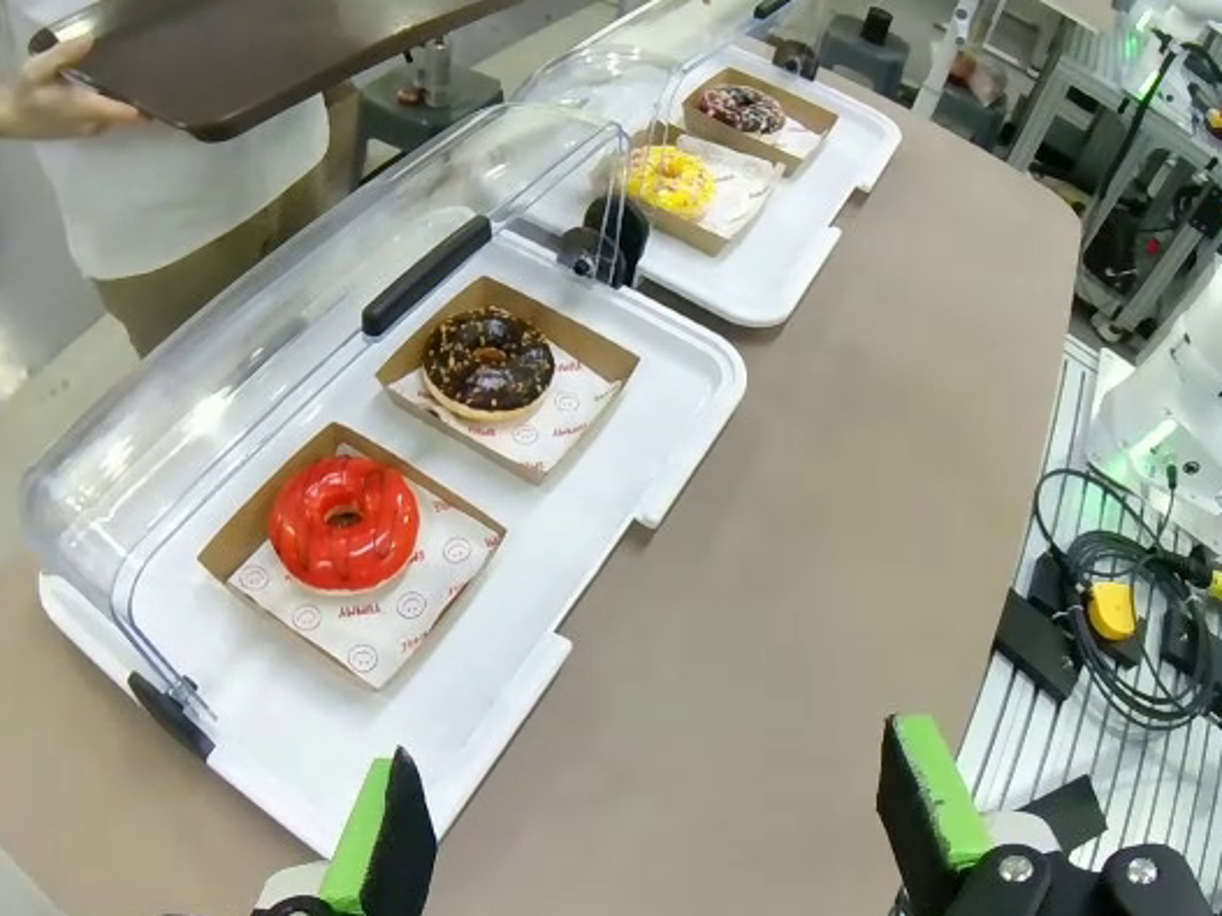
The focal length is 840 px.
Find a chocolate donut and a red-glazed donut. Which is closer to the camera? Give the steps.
Chocolate donut: at (490, 367), depth ≈ 57.7 cm
Red-glazed donut: at (344, 518), depth ≈ 49.8 cm
Compare the depths: 49.8 < 57.7
Closer: red-glazed donut
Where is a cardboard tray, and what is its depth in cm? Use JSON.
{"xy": [592, 346], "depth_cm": 60.9}
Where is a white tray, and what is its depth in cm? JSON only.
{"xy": [297, 733], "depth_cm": 45.1}
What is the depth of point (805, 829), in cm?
46.7
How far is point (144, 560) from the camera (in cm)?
32.2
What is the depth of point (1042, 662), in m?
0.699
